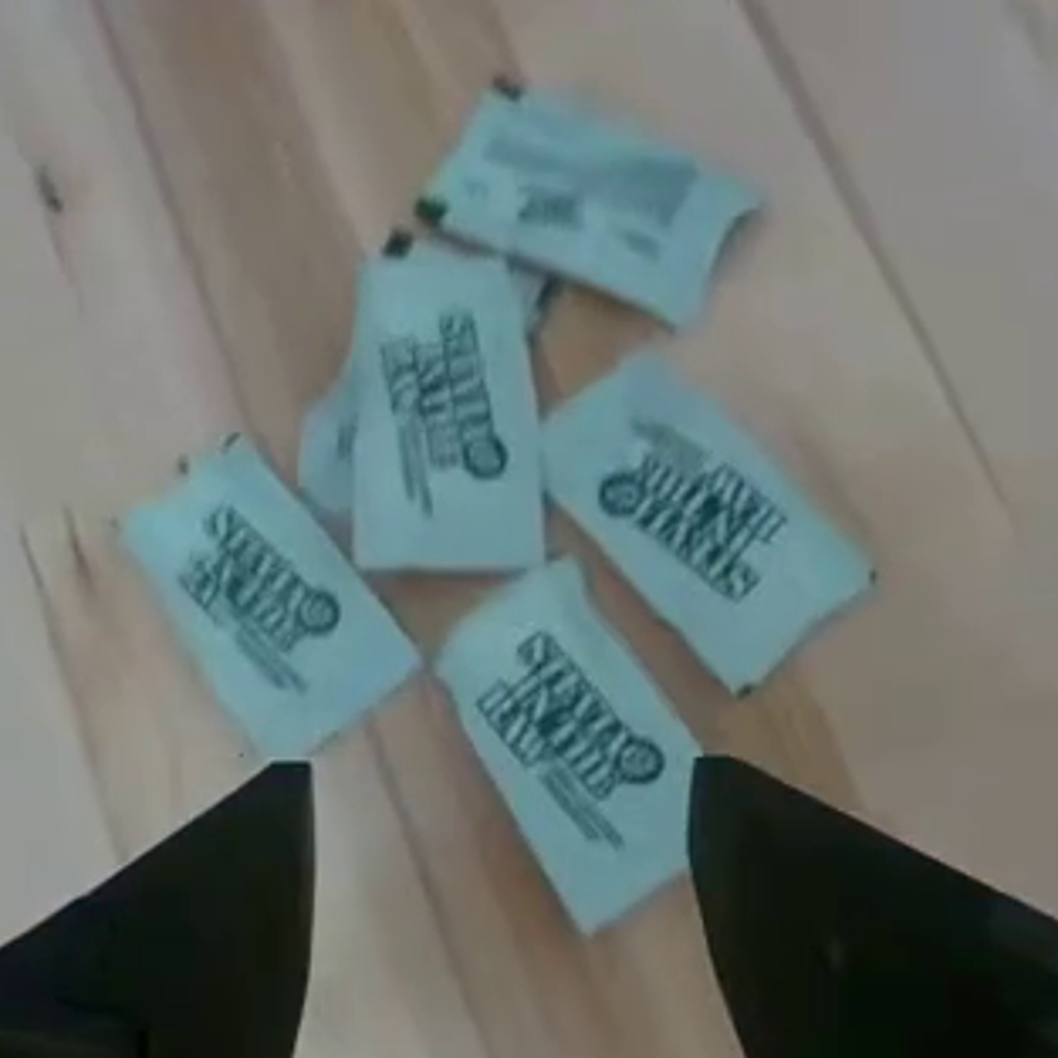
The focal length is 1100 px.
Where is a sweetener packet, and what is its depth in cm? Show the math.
Pixel: (447, 407)
Edge pixels: (442, 258), (448, 569)
Apparent size = √((448 - 442)² + (569 - 258)²) = 311 px
True size ≈ 6.1 cm
Depth = focal length · true size / apparent size = 1100 · 6.1 / 311 = 21.6 cm
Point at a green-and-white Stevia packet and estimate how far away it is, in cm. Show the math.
Pixel: (670, 488)
Edge pixels: (586, 394), (806, 633)
Apparent size = √((806 - 586)² + (633 - 394)²) = 325 px
True size ≈ 5.9 cm
Depth = focal length · true size / apparent size = 1100 · 5.9 / 325 = 20.0 cm
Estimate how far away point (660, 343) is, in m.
0.21
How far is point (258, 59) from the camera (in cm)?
23.6
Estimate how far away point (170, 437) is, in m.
0.22
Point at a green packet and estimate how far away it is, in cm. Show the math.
Pixel: (576, 728)
Edge pixels: (497, 594), (665, 884)
Apparent size = √((665 - 497)² + (884 - 594)²) = 335 px
True size ≈ 5.9 cm
Depth = focal length · true size / apparent size = 1100 · 5.9 / 335 = 19.4 cm
